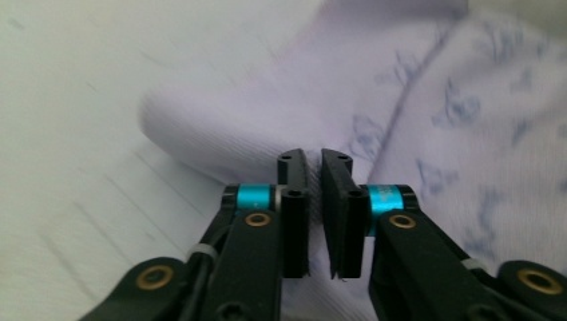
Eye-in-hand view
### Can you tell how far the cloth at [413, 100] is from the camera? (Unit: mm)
170 millimeters

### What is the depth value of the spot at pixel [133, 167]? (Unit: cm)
16.6 centimeters

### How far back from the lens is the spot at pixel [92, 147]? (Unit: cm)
17.2 centimeters

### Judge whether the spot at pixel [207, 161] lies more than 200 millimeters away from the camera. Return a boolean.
false

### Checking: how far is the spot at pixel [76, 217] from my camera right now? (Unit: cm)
15.1 centimeters

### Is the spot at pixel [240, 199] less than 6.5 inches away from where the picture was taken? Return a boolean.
true

